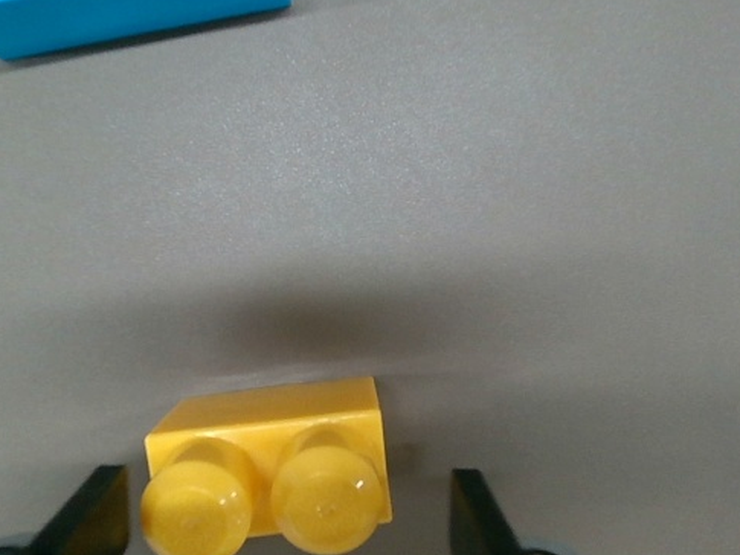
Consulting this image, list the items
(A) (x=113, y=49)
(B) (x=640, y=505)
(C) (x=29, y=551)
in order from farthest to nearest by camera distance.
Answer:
(B) (x=640, y=505)
(A) (x=113, y=49)
(C) (x=29, y=551)

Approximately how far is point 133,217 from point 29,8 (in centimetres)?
6.5

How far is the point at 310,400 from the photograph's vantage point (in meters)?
0.174

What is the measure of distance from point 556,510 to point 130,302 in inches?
6.03

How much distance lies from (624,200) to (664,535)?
110mm

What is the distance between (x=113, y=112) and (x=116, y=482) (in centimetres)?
11.1

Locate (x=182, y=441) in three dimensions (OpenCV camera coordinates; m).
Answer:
(-0.050, 0.044, 0.156)

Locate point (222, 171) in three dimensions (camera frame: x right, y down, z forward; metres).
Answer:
(-0.047, -0.034, 0.183)

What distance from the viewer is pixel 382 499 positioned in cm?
14.6

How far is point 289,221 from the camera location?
18.6cm

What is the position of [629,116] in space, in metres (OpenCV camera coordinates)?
(0.081, -0.051, 0.190)

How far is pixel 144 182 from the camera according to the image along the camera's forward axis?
0.596 ft

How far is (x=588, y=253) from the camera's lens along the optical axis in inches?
7.57

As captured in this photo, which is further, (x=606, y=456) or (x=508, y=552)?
(x=606, y=456)

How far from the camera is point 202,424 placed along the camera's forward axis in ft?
0.530

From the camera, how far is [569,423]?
196 mm

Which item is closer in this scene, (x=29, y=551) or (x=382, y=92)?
(x=29, y=551)

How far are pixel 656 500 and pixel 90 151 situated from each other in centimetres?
21.4

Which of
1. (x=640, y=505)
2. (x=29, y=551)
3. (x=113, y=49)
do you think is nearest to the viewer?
(x=29, y=551)

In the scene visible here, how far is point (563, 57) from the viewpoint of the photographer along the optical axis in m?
0.187

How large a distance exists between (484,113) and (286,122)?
6.2 centimetres

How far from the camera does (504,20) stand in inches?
7.30
